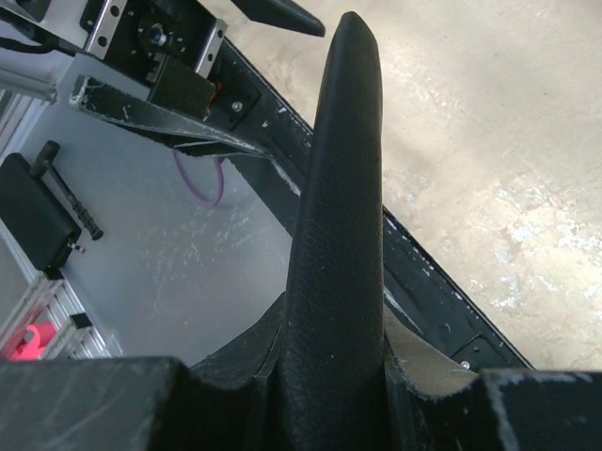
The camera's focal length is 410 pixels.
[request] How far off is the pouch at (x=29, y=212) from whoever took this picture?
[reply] 765 mm
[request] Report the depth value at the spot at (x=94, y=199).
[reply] 725 mm
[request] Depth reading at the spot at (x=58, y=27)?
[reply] 259 mm
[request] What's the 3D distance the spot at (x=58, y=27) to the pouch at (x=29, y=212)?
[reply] 614 mm
